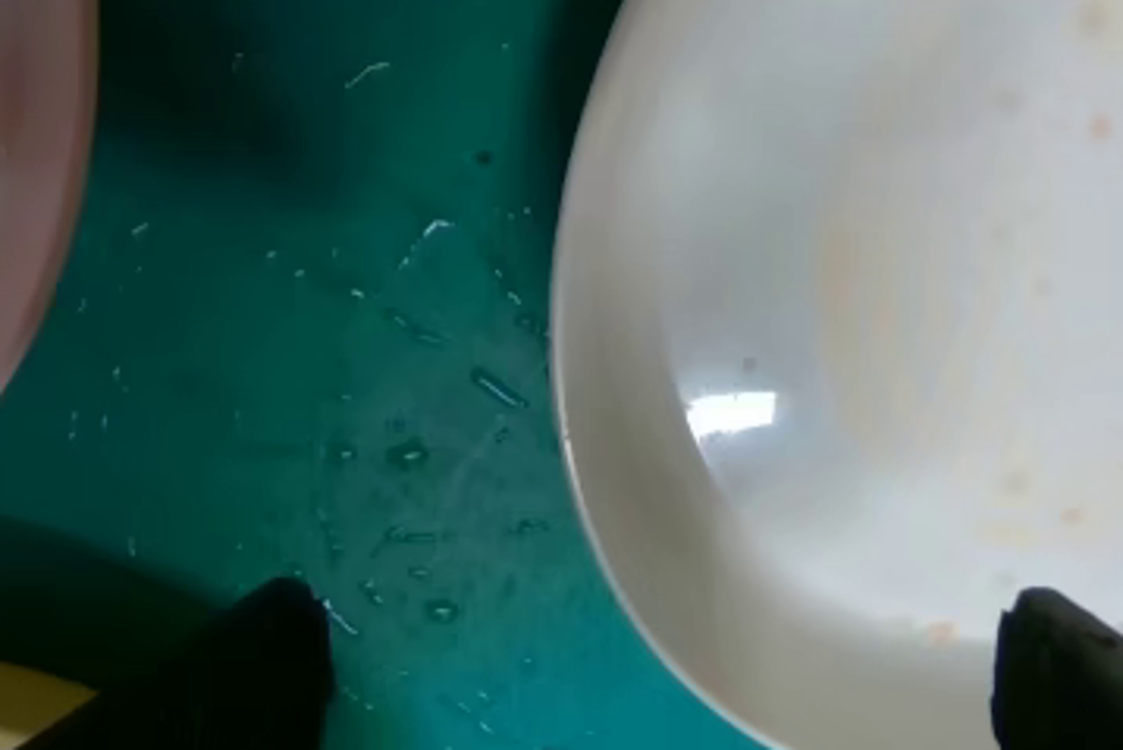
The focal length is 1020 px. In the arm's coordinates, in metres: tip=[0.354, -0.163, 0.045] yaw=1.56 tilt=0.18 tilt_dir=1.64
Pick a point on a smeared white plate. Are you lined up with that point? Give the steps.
Smeared white plate: at (1099, 243)
Where the gripper would land: (606, 424)
Gap right in the picture ≈ 0.070 m
Gap up in the picture ≈ 0.015 m
Picture right, in the arm's axes = (cos(yaw), sin(yaw)) = (cos(1.56), sin(1.56)) = (0.011, 1.000)
Picture up, in the arm's axes = (-sin(yaw), cos(yaw)) = (-1.000, 0.011)
Move = gap right * picture right + gap up * picture up = 0.070 * (0.011, 1.000) + 0.015 * (-1.000, 0.011) = (-0.014, 0.070) m
New position = tip + move = (0.354, -0.163) + (-0.014, 0.070) = (0.340, -0.093) m
Length of the move = sqrt((-0.014)^2 + 0.070^2) = 0.071 m
Lined up (within 0.02 m)? 0.071 >= 0.02, so no
